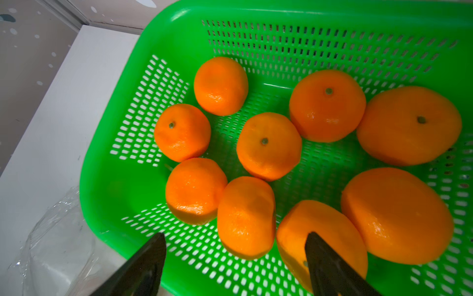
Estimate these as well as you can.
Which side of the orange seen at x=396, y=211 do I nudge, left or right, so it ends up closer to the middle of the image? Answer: right
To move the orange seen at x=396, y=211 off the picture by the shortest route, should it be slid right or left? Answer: right
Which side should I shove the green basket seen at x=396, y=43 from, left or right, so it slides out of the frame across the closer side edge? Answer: left
